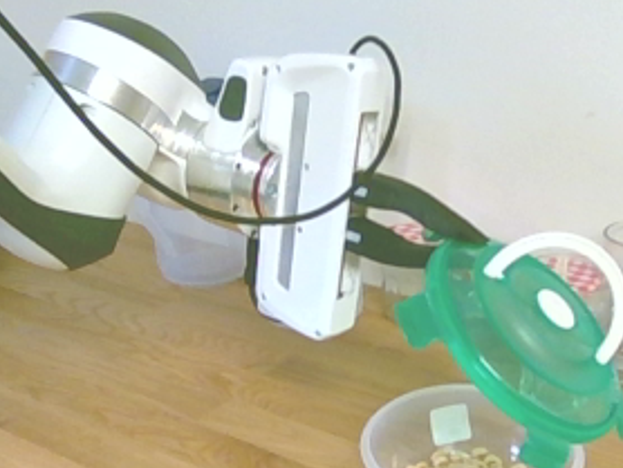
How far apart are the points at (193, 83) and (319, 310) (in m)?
0.186
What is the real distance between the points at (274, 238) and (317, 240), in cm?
4.0
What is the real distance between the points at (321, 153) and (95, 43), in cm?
16.3
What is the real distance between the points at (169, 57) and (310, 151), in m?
0.116
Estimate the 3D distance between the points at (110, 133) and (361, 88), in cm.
16.9
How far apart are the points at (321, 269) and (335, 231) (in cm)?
3.1
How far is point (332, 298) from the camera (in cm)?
63.2
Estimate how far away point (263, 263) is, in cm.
65.5
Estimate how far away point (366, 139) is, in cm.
60.8
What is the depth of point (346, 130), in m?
0.581
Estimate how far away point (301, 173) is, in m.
0.612
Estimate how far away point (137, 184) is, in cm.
61.4
